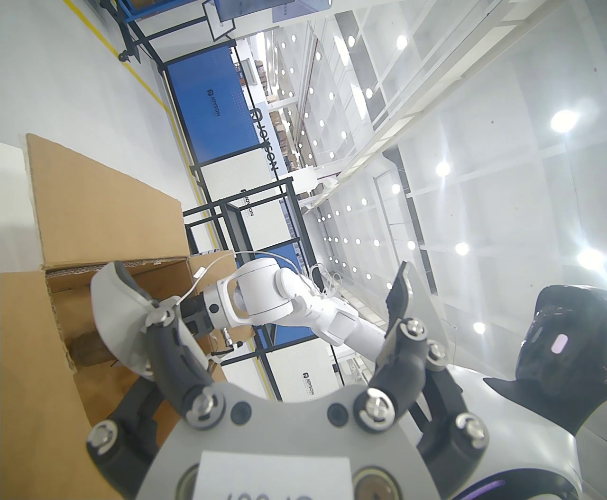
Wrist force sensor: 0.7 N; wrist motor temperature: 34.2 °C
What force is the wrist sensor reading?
0.7 N

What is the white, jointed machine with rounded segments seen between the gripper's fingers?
A robot arm

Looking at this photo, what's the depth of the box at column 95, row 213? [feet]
0.8

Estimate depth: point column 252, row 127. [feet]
10.1

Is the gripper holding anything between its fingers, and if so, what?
The gripper doesn't appear to be holding anything.

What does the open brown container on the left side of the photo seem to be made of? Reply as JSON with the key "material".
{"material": "cardboard"}

